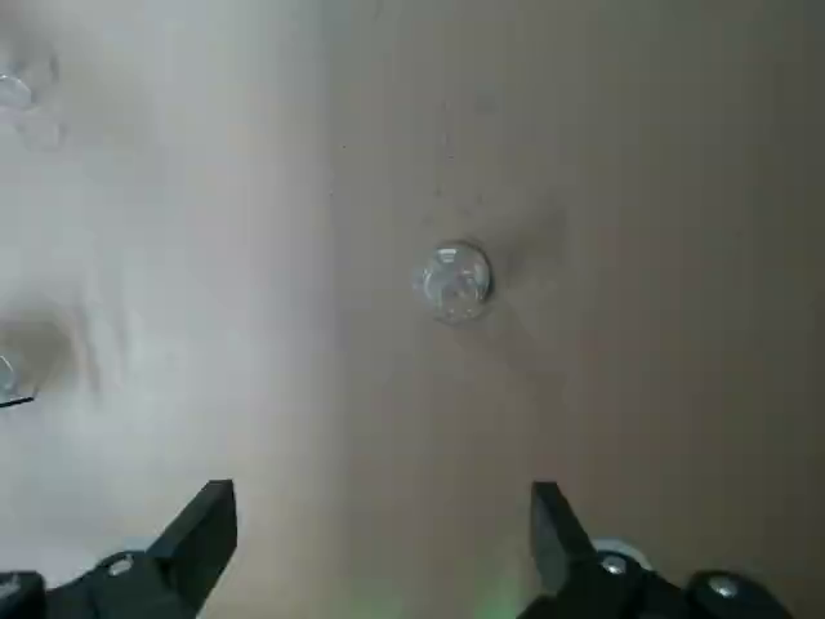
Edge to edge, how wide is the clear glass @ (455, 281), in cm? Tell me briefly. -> The breadth of the clear glass @ (455, 281) is about 9.0 centimeters.
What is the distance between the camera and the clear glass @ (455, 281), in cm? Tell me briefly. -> The clear glass @ (455, 281) is at a depth of 59.2 centimeters.
